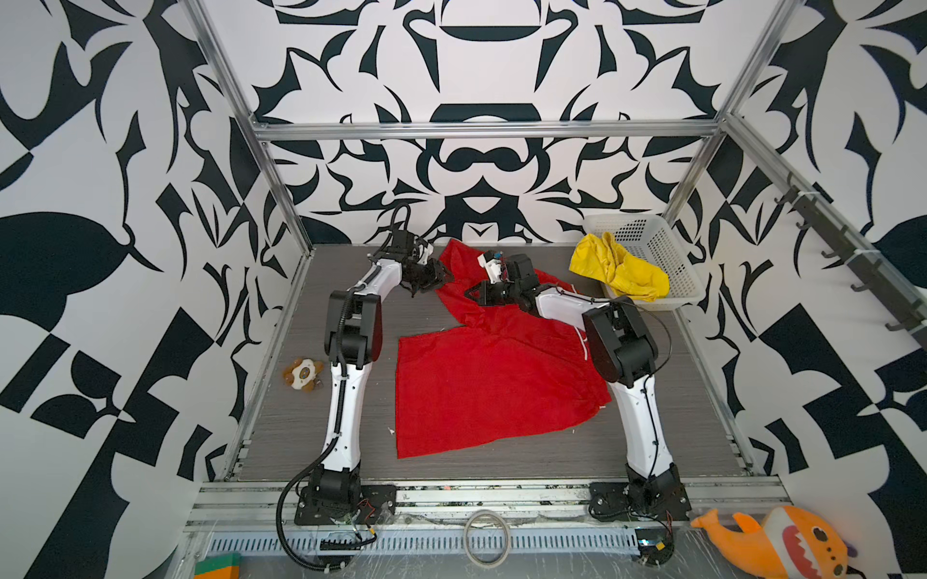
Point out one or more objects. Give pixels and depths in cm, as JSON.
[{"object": "brown white paw toy", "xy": [304, 373], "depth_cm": 91.1}, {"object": "yellow shorts", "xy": [598, 256], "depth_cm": 104.0}, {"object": "aluminium frame crossbar", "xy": [717, 126], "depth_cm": 94.4}]
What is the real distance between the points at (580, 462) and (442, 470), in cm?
30.8
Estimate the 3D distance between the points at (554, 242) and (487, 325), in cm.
46.1
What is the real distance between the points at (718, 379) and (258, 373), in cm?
124.0
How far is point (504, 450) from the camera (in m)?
0.828
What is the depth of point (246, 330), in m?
0.951
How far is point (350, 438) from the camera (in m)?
0.669
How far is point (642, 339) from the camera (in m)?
0.622
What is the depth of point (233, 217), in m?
0.905
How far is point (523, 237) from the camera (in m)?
1.275
